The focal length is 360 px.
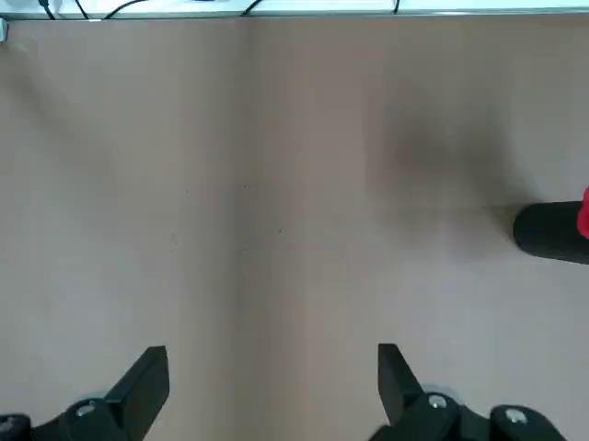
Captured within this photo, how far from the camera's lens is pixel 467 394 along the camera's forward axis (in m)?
0.635

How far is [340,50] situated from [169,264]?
491 millimetres

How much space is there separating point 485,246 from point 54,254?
77.5 centimetres

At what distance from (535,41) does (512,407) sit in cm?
75.7

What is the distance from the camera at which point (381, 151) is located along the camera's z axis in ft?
2.086

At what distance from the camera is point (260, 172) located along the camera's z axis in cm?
63.7

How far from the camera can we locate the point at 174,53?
0.638m

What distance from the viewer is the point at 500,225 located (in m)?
0.635

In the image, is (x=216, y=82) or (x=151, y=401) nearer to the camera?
(x=151, y=401)

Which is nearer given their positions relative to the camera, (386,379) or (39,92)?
(386,379)

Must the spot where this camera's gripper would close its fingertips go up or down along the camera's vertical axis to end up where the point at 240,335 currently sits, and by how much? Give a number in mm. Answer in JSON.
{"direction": "down", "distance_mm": 149}

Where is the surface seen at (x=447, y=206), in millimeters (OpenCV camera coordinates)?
(272, -28, 635)

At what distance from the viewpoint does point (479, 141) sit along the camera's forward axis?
635 mm

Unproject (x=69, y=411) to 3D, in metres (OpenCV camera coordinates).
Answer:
(-0.061, 0.051, 0.095)

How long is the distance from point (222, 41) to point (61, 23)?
0.962 feet

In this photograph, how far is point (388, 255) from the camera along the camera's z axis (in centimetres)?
63.6

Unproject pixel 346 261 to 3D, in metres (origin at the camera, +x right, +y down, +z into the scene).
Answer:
(0.090, 0.070, 0.636)

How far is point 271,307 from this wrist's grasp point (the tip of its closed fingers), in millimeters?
492

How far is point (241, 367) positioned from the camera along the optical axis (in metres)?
0.637

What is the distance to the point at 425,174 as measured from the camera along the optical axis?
25.02 inches

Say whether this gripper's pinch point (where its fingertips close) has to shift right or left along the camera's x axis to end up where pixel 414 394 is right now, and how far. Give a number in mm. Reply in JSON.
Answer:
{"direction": "right", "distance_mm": 43}

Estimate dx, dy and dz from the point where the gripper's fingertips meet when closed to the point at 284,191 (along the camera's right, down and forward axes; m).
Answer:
(-0.011, -0.109, 0.481)

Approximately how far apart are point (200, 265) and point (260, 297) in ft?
0.401

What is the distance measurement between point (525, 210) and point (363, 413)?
46.2 cm

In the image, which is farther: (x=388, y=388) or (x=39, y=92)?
(x=39, y=92)
